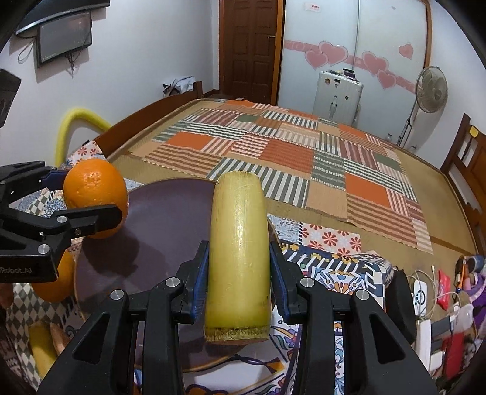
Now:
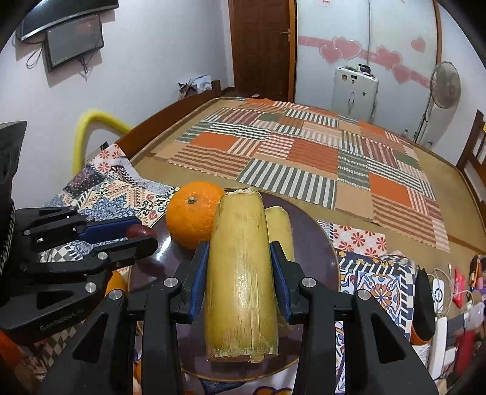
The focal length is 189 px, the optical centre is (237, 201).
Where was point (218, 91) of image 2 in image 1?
[200, 92]
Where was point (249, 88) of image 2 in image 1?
[234, 92]
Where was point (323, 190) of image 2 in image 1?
[294, 189]
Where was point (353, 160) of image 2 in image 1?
[329, 161]
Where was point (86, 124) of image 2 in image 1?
[69, 122]
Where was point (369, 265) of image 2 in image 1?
[330, 262]
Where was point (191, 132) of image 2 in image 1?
[168, 132]
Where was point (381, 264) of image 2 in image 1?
[342, 260]
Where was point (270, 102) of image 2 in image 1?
[250, 104]
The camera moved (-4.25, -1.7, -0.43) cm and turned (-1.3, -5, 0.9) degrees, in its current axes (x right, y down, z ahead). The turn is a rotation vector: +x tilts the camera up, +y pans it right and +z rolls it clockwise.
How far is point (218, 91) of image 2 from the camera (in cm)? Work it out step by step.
Same point in image 1: (200, 92)
Lens distortion: too large to triangulate
Depth ≈ 111.4 cm
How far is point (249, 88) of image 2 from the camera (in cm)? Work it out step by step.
Same point in image 1: (234, 92)
Lens distortion: too large to triangulate
Depth ≈ 232.5 cm
